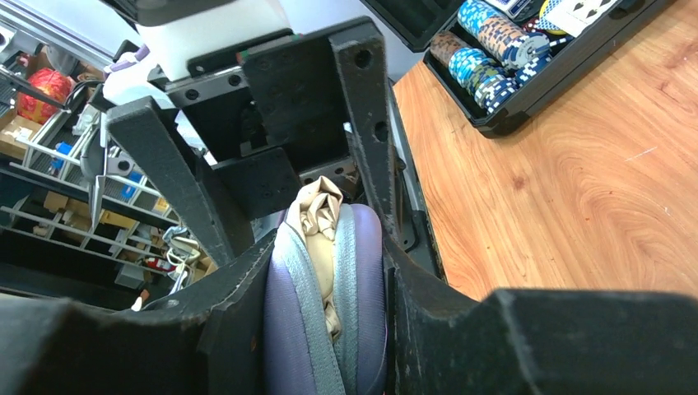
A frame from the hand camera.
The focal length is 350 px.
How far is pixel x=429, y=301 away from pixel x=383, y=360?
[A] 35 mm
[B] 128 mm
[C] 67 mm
A

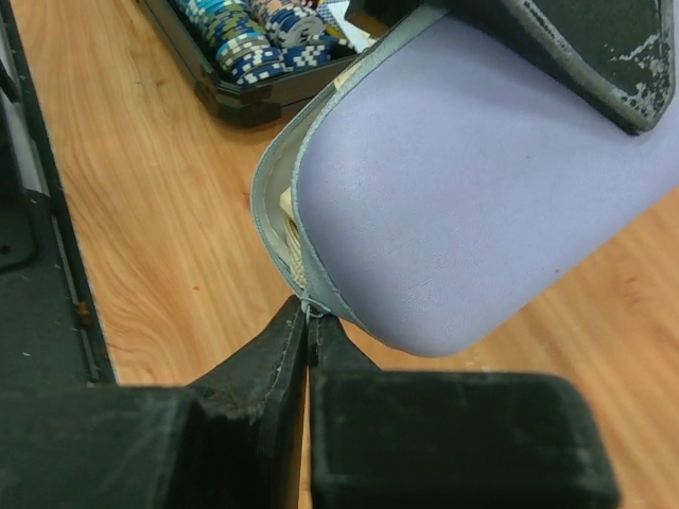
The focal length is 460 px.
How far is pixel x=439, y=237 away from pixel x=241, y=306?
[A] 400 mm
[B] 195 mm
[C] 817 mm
B

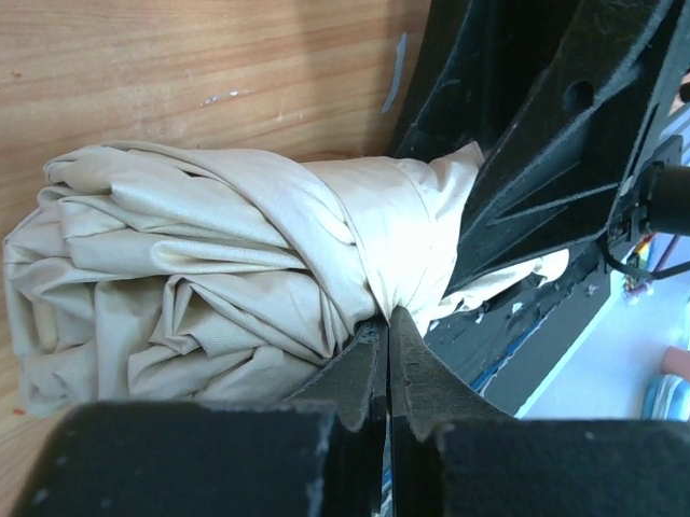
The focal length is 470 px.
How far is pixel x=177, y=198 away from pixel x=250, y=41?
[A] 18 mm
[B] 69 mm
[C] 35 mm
B

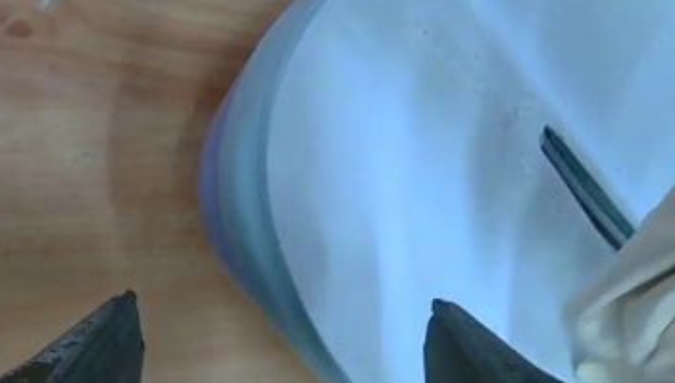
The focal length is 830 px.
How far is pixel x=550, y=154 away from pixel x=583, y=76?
22 mm.

